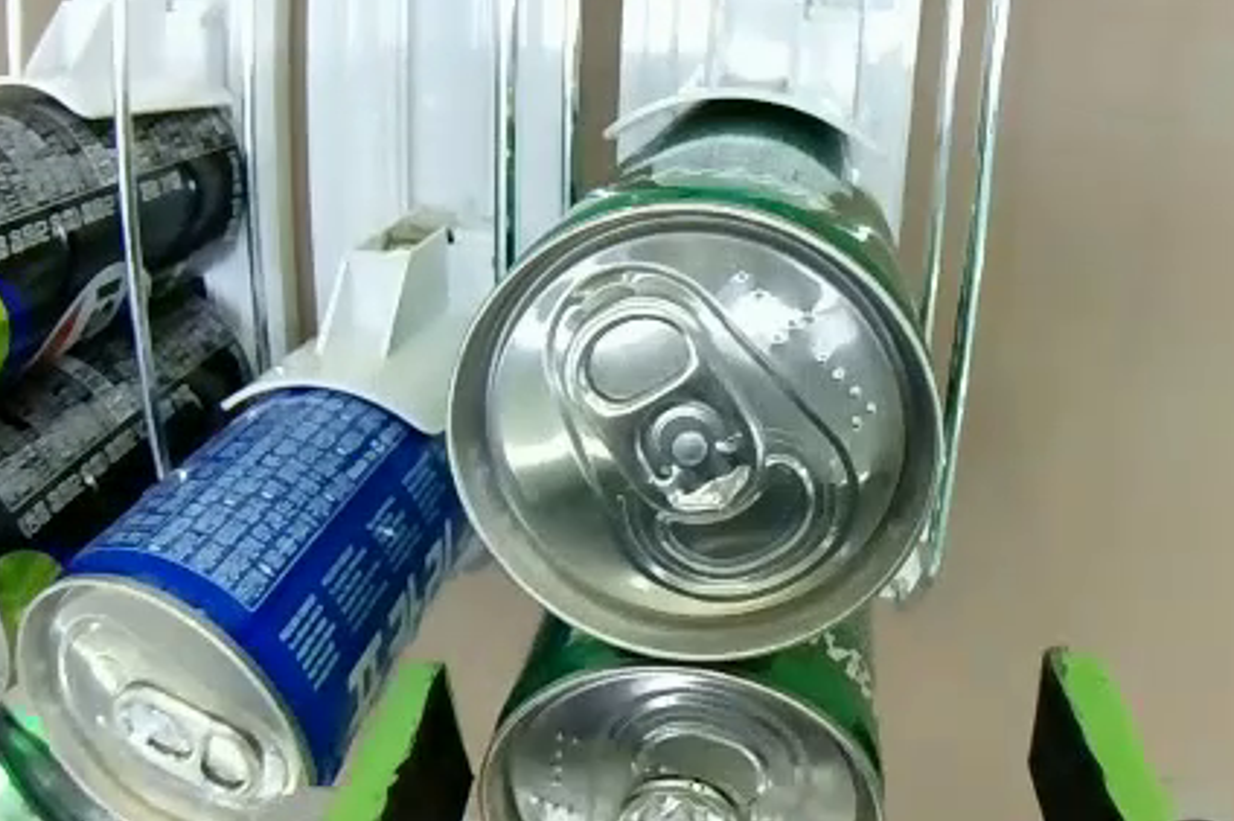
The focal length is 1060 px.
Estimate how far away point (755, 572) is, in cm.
11.0
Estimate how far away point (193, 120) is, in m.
0.21
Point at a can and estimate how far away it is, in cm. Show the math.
Pixel: (697, 406)
Edges: (456, 470), (916, 320)
Span in pixels = sqrt((916 - 456)**2 + (470 - 320)**2) = 484 px
Actual span ~ 5.0 cm
Depth = focal length * actual span / span in pixels = 1060 * 5.0 / 484 = 11.0 cm
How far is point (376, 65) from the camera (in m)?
0.23
